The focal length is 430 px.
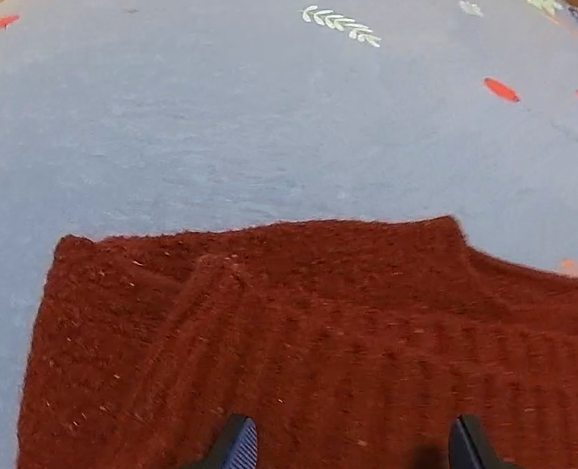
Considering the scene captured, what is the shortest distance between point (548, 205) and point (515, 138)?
9.3 centimetres

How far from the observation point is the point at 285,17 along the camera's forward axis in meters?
0.453

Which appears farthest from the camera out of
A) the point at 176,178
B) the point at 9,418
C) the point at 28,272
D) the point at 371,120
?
the point at 371,120

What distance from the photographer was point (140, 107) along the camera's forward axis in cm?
30.8

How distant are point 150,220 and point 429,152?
0.218 meters

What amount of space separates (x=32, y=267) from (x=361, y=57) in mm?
357

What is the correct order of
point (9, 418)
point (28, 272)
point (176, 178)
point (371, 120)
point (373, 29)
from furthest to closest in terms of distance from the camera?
point (373, 29)
point (371, 120)
point (176, 178)
point (28, 272)
point (9, 418)

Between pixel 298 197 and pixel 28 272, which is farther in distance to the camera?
pixel 298 197

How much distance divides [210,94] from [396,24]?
1.031ft

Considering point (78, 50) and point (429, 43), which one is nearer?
point (78, 50)

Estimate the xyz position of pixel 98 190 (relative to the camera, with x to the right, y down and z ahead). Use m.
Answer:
(-0.118, -0.031, 0.251)

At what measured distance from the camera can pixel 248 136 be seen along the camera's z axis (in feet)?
0.989

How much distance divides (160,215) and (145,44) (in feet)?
0.743

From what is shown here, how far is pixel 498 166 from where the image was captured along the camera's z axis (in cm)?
34.5

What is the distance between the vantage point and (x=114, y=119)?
0.973 ft

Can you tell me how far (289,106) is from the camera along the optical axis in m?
0.333

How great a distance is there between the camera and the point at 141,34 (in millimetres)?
387

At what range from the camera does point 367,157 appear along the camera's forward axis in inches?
12.17

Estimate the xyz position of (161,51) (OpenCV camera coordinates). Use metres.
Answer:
(-0.121, -0.173, 0.367)

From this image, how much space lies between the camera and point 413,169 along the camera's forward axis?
1.023 ft

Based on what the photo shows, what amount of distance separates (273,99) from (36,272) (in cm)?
21.8

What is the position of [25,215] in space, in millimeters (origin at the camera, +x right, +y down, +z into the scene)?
(-162, -19, 231)
